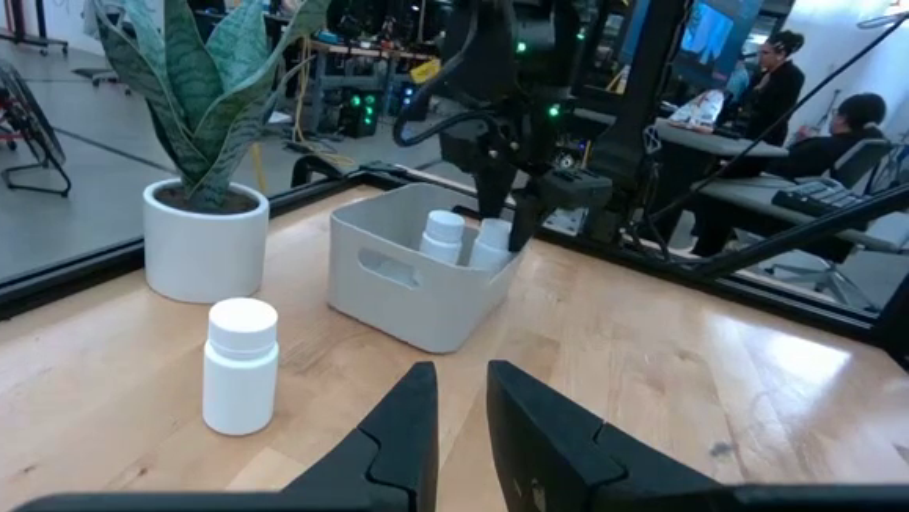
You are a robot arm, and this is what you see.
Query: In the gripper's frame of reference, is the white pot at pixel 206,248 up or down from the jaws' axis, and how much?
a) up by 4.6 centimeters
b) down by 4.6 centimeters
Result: b) down by 4.6 centimeters
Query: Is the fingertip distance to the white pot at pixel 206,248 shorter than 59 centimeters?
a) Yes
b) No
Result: a) Yes
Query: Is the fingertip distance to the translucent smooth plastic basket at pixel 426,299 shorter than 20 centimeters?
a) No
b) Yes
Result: a) No
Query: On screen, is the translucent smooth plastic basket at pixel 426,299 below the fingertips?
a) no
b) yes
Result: a) no
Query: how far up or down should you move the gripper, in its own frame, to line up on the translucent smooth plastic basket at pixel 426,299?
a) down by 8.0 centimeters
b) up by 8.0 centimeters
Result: a) down by 8.0 centimeters
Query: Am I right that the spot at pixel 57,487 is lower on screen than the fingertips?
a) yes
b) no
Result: a) yes
